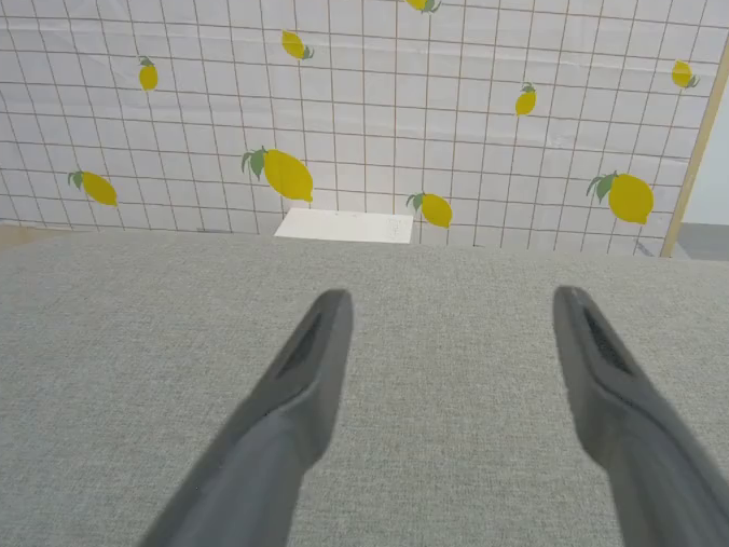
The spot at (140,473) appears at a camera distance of 0.25 metres.
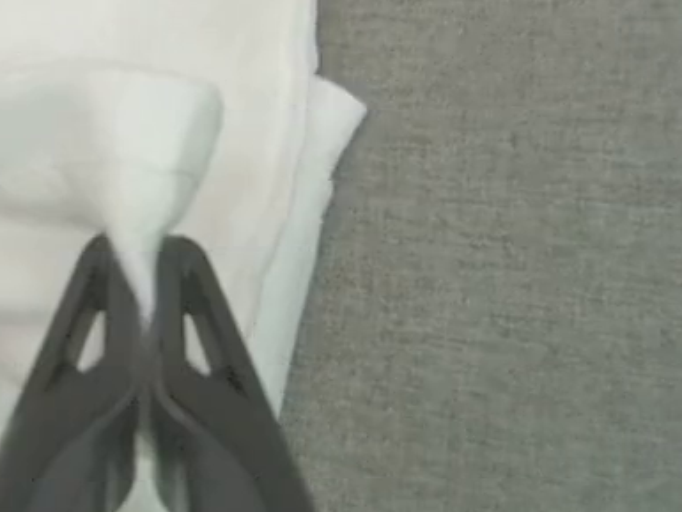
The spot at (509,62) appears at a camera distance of 0.16 metres.
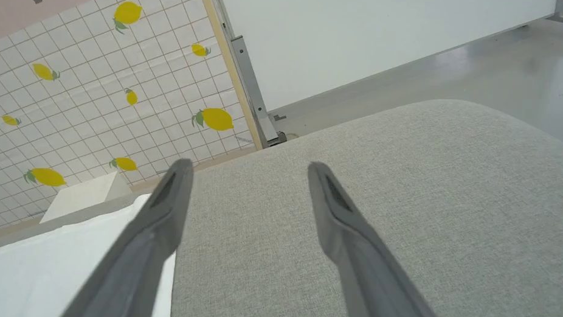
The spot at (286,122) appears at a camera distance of 1.16 metres.
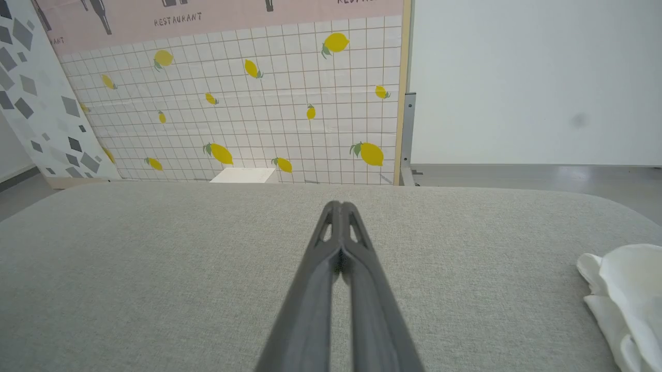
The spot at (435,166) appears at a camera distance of 1.08 metres.
